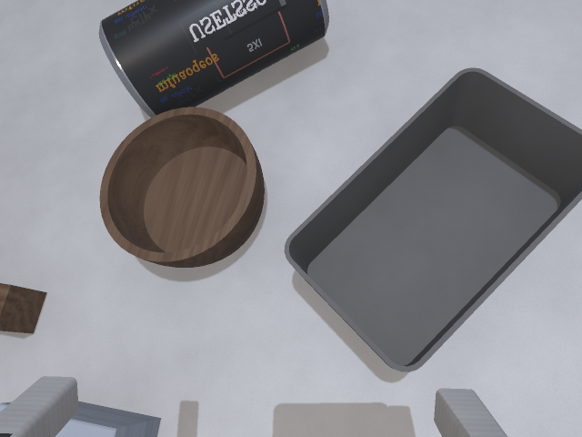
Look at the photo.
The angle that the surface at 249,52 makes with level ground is 82 deg.
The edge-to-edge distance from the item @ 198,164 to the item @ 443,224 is 31 mm.
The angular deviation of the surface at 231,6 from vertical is 53 deg.
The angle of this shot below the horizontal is 67 deg.
